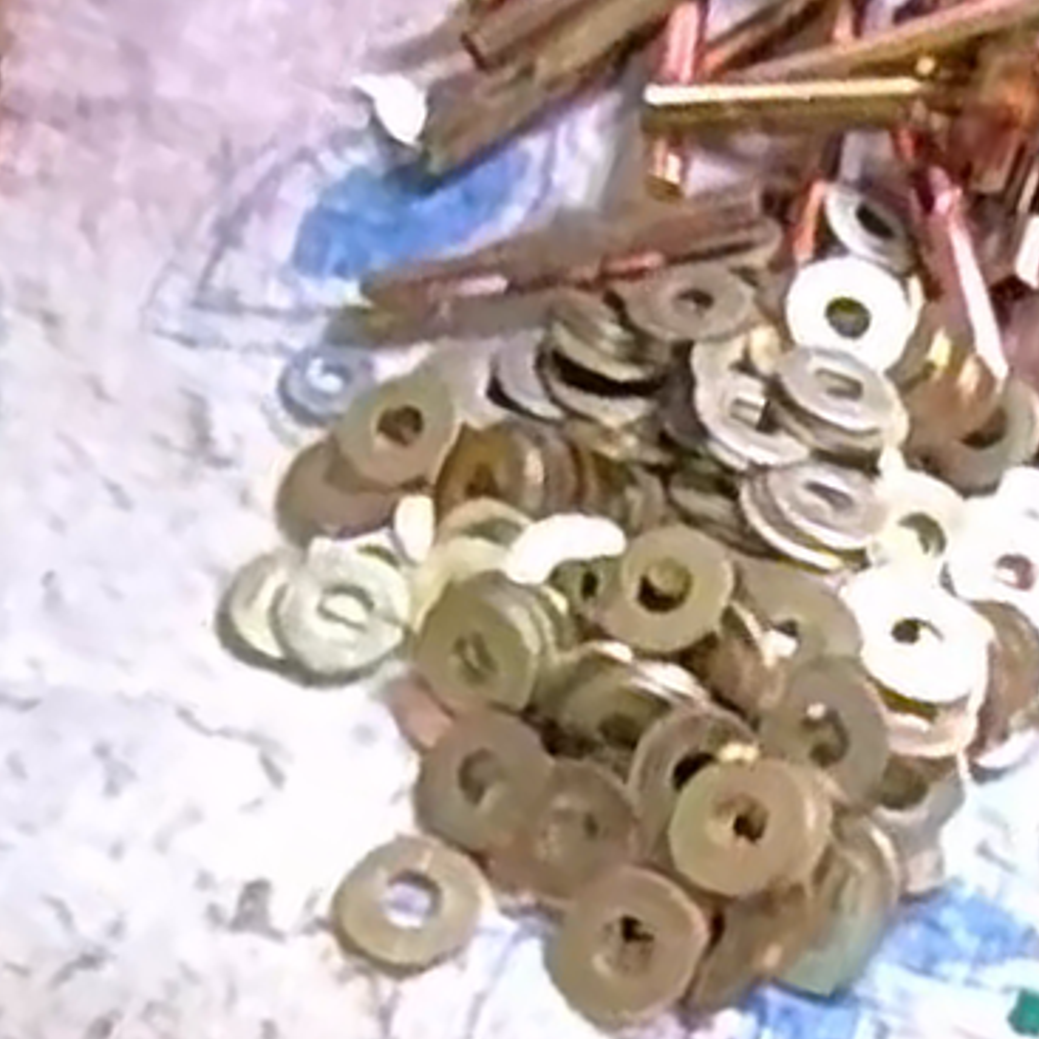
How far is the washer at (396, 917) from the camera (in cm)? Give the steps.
Edges: (331, 901), (487, 901)
Actual size: about 2.7 cm
Size in pixels = 487 - 331 = 156 px
Focal length: about 2240 px
Depth = focal length * actual size / size in pixels = 2240 * 2.7 / 156 = 38.8 cm
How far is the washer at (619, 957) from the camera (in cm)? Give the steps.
Edges: (678, 884), (580, 1013)
Actual size: about 2.8 cm
Size in pixels = sqrt((678 - 580)^2 + (1013 - 884)^2) = 162 px
Depth = focal length * actual size / size in pixels = 2240 * 2.8 / 162 = 38.7 cm
